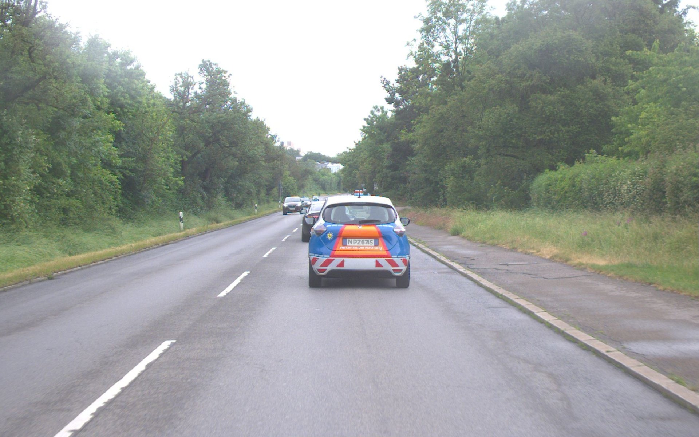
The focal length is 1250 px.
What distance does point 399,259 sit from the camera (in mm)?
19775

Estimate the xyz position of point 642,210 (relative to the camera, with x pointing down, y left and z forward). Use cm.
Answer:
(-11, -816, 3441)

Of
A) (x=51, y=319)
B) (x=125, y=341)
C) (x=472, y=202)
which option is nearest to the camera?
(x=125, y=341)

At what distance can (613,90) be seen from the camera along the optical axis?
164 feet

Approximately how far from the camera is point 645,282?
19512 mm

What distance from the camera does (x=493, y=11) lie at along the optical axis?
7499cm

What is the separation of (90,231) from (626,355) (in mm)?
35636

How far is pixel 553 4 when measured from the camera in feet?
206

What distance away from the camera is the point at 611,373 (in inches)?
430

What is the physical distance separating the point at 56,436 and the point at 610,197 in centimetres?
3190

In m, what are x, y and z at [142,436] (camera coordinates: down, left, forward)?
(1.41, 1.30, 7.94)

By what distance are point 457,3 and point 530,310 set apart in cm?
6049

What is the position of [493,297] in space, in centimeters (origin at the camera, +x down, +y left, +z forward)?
(125, -221, 1881)

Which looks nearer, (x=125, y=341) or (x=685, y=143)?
(x=125, y=341)

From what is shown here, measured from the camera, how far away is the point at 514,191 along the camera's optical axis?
57.9m

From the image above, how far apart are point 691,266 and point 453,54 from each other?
5524cm

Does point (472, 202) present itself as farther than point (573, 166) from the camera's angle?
Yes

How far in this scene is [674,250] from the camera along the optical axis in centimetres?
2689

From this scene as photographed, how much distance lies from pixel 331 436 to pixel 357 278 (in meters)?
11.8

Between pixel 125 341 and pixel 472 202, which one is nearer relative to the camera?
pixel 125 341

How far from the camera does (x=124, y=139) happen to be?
5690cm

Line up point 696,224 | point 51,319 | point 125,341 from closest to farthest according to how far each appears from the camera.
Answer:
point 125,341
point 51,319
point 696,224

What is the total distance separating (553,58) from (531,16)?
33.2 ft
